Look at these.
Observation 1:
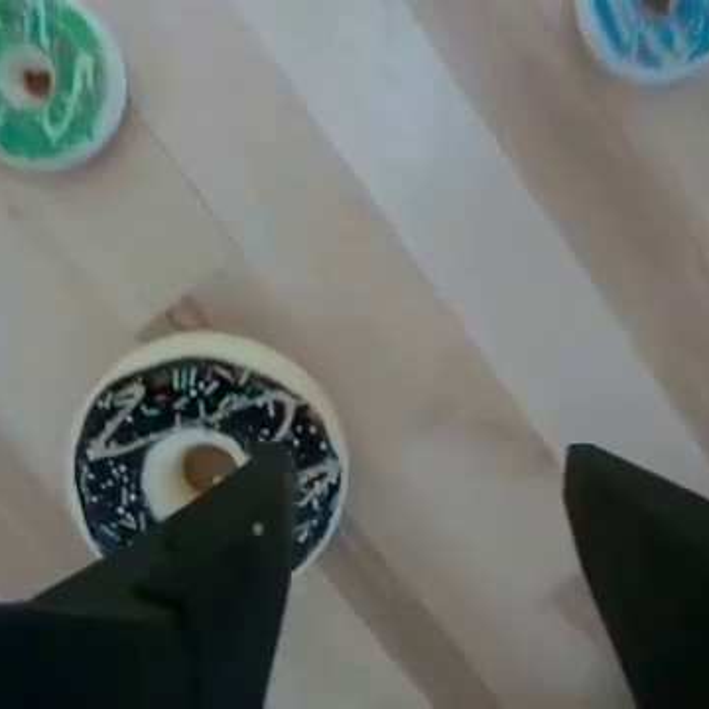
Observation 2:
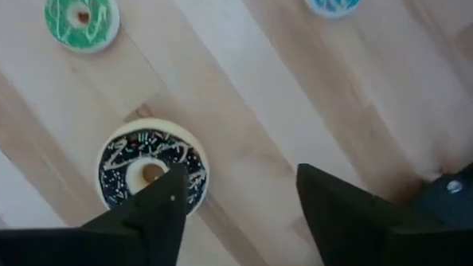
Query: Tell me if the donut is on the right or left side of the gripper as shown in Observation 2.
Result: Left
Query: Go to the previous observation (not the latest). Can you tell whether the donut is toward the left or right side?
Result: Left
